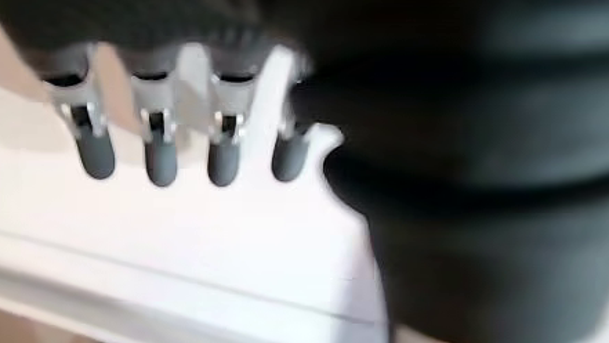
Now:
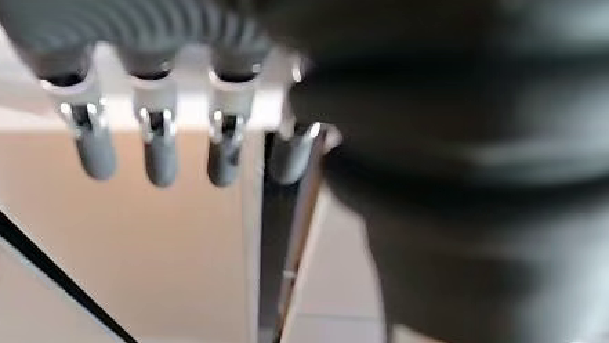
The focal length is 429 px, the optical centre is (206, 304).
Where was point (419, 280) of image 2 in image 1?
on the gripper
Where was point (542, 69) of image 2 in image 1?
on the gripper
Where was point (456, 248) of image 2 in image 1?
on the gripper
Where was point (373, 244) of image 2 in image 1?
on the gripper
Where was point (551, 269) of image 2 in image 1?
on the gripper
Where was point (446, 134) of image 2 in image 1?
on the gripper
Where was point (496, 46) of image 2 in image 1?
on the gripper
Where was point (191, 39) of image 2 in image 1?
on the gripper
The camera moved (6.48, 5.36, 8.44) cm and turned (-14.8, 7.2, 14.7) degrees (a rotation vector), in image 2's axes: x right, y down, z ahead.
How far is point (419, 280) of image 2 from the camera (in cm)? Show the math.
In image 1: it moves with the camera, so can't triangulate
Depth by eye ≈ 6.6 cm
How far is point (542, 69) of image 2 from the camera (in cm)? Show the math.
In image 1: it moves with the camera, so can't triangulate
Depth by eye ≈ 4.4 cm
